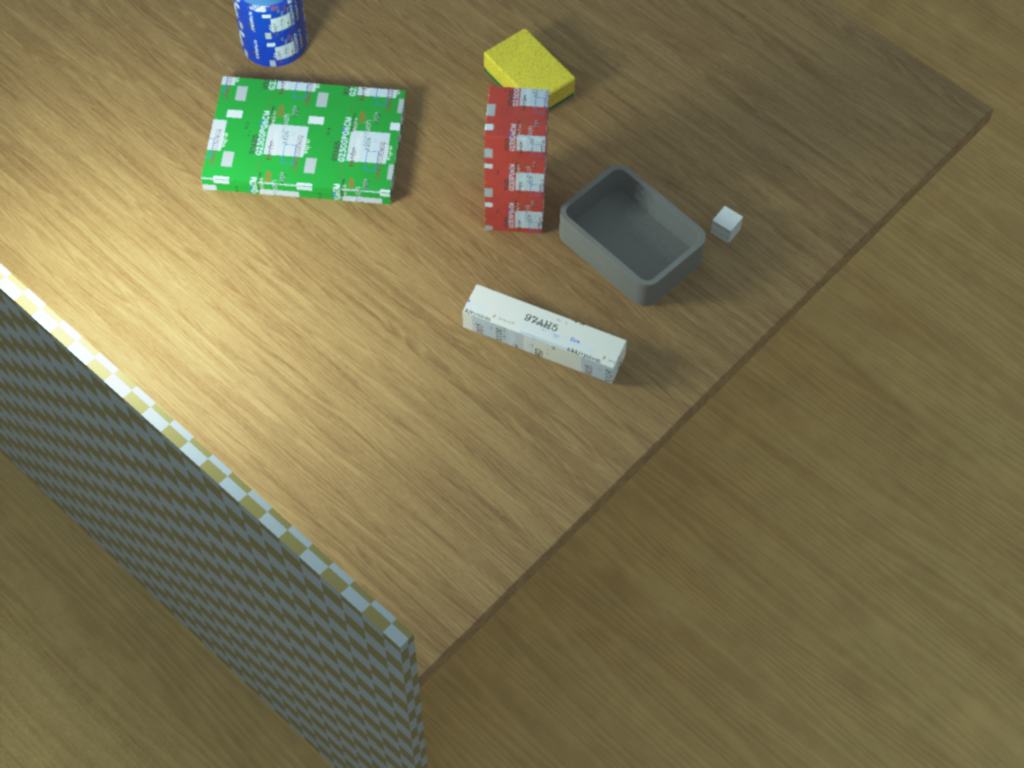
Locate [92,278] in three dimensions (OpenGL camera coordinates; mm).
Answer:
(-525, 132, -2270)

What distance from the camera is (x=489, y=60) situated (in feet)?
7.892

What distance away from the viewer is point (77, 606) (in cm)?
271.0

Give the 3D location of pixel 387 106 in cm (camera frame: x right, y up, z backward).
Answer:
(-16.3, 36.4, -237.7)

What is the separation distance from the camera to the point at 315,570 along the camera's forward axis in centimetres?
189.3

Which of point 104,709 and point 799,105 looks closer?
point 799,105

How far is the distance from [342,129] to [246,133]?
124 millimetres

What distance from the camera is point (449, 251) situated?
229.4 cm

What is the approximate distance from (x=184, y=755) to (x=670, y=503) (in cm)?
82.0

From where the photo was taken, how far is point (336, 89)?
2390 millimetres

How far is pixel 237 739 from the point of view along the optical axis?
2610 mm

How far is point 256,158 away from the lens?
7.655 feet

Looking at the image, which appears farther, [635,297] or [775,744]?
[775,744]

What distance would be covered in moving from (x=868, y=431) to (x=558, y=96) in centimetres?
82.7

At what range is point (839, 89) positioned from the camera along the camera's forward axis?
95.60 inches

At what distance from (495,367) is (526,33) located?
49.8 centimetres

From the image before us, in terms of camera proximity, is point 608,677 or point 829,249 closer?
point 829,249
